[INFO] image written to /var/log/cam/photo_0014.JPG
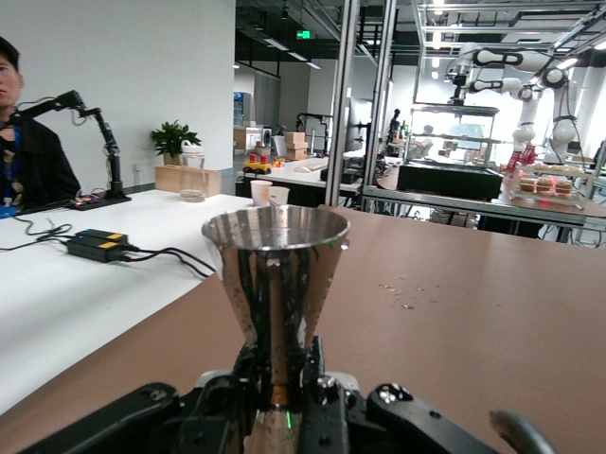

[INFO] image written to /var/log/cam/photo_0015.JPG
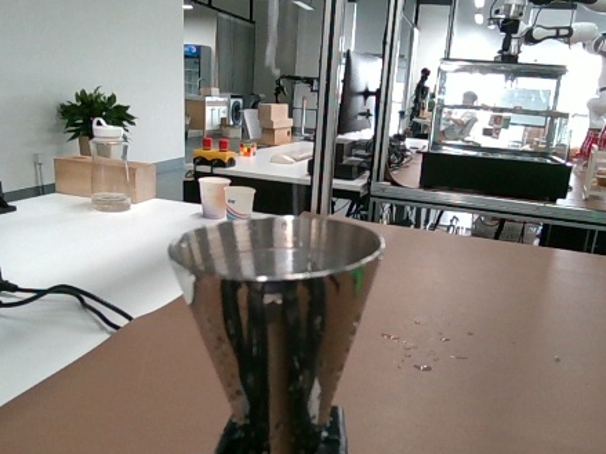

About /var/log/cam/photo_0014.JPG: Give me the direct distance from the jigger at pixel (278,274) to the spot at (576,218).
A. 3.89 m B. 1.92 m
B
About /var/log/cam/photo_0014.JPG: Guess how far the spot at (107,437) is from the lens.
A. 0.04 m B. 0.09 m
B
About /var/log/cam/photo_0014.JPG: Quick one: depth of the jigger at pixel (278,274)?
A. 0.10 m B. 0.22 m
A
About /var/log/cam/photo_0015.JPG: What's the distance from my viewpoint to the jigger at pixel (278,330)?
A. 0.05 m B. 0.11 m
B
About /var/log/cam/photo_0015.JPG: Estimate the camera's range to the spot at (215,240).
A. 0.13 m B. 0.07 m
A
